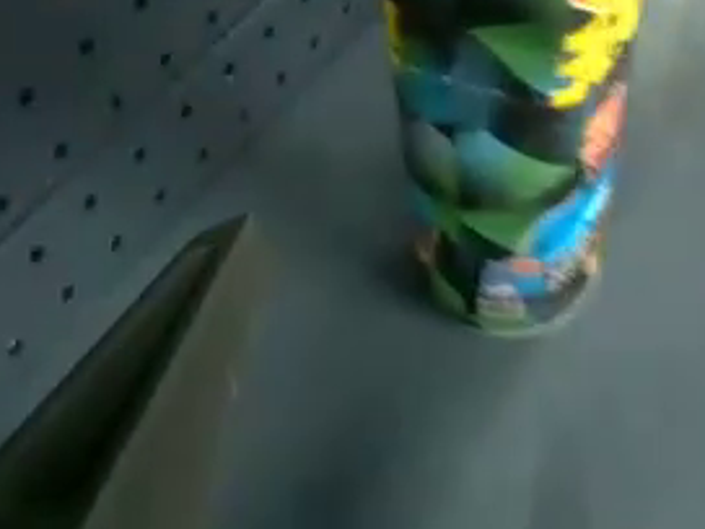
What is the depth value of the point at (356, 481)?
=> It's 0.282 m away.
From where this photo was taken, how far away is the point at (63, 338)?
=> 0.327 m, roughly.
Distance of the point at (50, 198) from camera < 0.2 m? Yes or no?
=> No
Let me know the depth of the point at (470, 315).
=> About 0.297 m.
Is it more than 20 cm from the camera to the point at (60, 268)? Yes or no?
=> Yes
